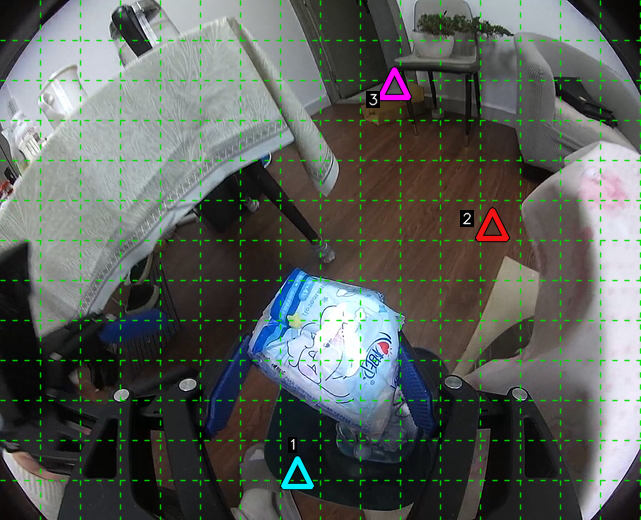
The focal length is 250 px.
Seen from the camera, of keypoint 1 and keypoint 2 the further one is keypoint 2.
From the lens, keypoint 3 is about 185 centimetres away.
